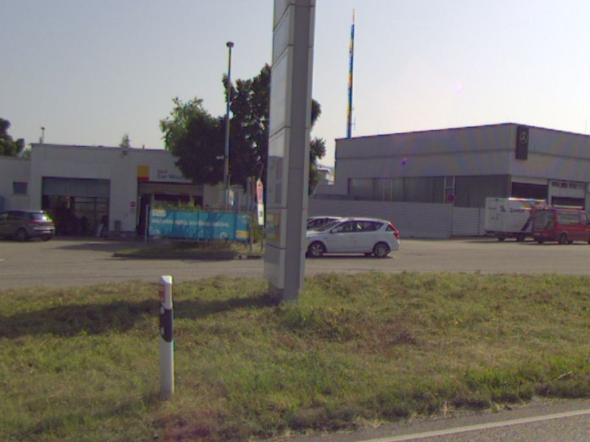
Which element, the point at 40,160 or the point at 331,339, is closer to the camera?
the point at 331,339

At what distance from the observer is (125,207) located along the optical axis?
44.6 m

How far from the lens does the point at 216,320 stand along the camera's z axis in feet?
31.1

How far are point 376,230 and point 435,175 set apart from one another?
36.4 m

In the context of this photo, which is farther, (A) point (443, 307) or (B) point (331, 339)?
(A) point (443, 307)

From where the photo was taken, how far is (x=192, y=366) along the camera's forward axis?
282 inches

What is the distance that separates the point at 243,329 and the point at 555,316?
4814 millimetres

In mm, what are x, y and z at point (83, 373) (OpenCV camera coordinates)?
(-1843, 1292, 7006)

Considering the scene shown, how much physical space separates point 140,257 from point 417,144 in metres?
44.4

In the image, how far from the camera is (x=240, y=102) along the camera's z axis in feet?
139

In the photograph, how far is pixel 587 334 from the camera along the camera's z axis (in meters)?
10.1

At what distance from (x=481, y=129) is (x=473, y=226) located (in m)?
8.34

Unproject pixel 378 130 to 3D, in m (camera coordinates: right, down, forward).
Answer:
(7.75, -8.02, 72.29)

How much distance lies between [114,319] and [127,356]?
106 inches

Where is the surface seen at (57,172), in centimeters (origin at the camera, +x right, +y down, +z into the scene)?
(-1308, -256, 4444)

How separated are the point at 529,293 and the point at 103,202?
44666 millimetres

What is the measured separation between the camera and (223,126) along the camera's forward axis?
40130 millimetres

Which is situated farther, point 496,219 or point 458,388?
point 496,219

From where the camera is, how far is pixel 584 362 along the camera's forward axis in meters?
8.28

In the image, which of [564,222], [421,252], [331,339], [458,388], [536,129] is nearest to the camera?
[458,388]

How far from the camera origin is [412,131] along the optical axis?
2700 inches

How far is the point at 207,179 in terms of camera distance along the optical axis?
134 ft

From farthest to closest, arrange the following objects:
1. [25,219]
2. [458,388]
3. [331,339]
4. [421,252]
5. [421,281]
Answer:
[25,219] > [421,252] > [421,281] > [331,339] > [458,388]
